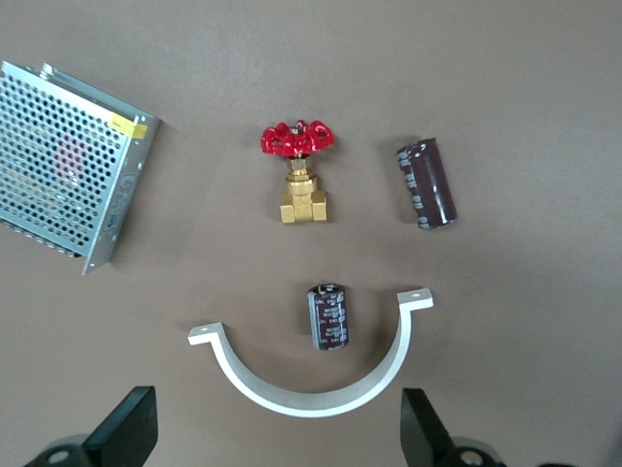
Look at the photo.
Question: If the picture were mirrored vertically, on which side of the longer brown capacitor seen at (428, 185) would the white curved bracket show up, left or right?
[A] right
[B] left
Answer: [B] left

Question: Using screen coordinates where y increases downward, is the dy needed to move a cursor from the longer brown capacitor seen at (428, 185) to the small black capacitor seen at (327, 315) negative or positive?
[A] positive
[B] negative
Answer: [A] positive

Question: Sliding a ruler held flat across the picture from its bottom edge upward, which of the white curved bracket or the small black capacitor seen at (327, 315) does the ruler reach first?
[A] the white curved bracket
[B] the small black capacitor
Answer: [A] the white curved bracket

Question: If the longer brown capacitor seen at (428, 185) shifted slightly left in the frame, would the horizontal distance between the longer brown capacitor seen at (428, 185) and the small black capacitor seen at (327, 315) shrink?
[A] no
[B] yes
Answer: [B] yes

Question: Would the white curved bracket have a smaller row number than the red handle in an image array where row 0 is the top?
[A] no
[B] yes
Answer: [A] no

